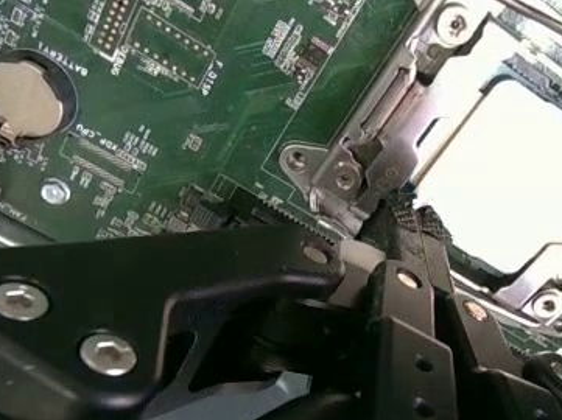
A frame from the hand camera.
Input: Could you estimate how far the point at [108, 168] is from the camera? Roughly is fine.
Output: about 18 centimeters
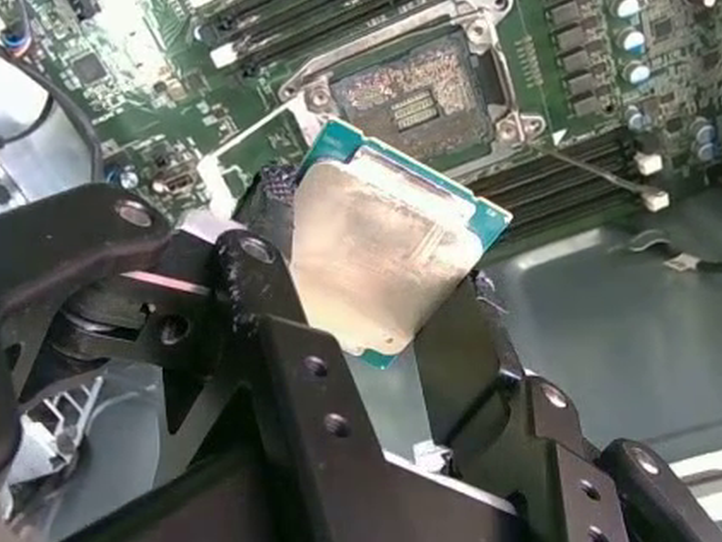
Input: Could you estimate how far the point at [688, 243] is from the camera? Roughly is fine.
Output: about 31 centimeters
